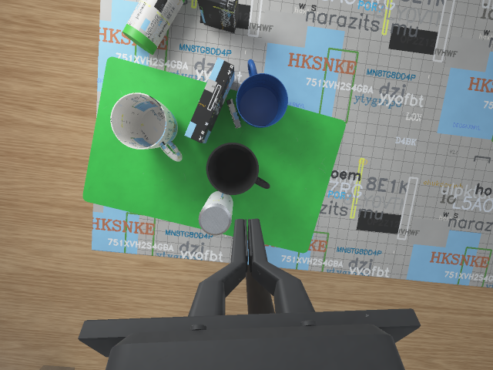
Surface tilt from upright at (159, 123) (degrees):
90
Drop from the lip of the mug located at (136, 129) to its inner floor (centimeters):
10.7
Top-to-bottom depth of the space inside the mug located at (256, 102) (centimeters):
6.9
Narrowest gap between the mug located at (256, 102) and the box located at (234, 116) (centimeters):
0.5
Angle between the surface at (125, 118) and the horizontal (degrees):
87
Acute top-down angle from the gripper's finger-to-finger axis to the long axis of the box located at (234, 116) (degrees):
72
